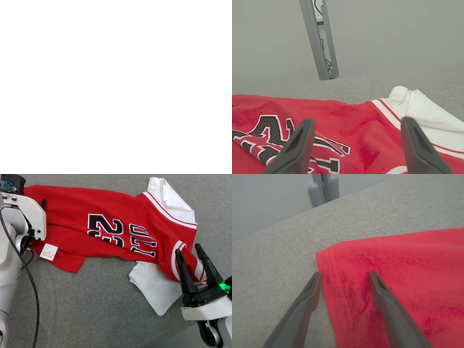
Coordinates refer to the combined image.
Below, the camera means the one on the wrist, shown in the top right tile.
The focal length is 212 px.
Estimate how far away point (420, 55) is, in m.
0.699
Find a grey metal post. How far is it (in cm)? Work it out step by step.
Location: (312, 20)
Edge pixels: (300, 7), (326, 2)
Size in the image = √((326 − 300)² + (7 − 2)²) = 26 px
Actual size ≈ 7.4 cm
Depth = focal length × actual size / size in the image = 212 × 7.4 / 26 = 60.3 cm
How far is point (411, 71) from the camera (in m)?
0.415
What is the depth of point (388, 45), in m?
0.679
